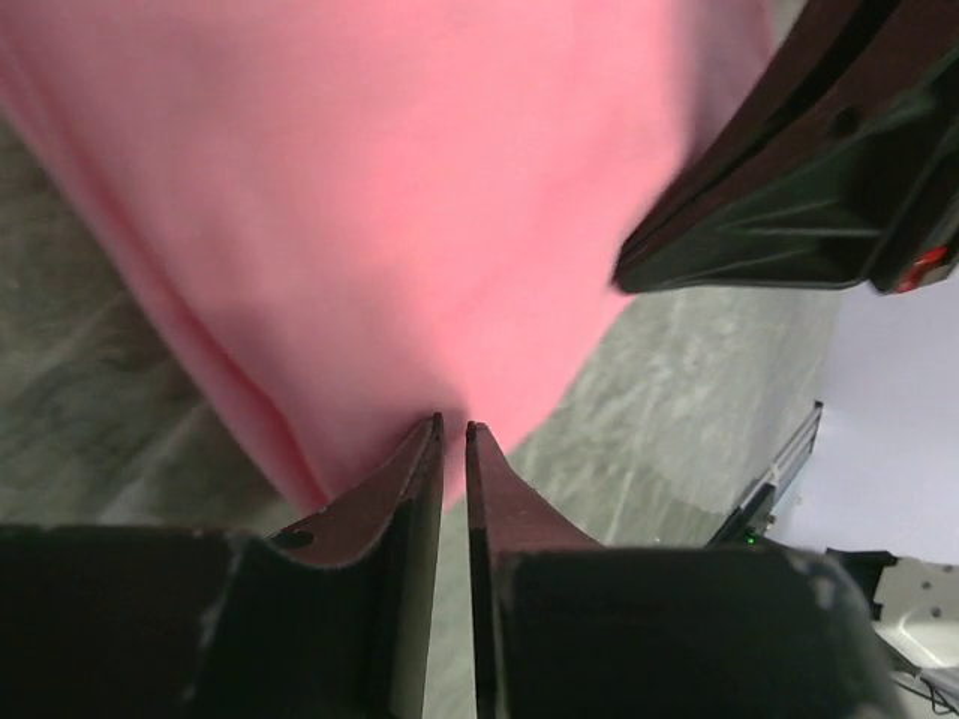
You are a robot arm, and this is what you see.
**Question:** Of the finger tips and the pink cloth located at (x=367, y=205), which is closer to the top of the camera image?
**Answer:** The pink cloth located at (x=367, y=205) is nearer the top of the camera image than the finger tips.

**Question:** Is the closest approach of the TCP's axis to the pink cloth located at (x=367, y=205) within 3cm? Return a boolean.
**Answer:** False

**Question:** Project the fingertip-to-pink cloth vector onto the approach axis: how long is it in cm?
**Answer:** 3.3cm more.

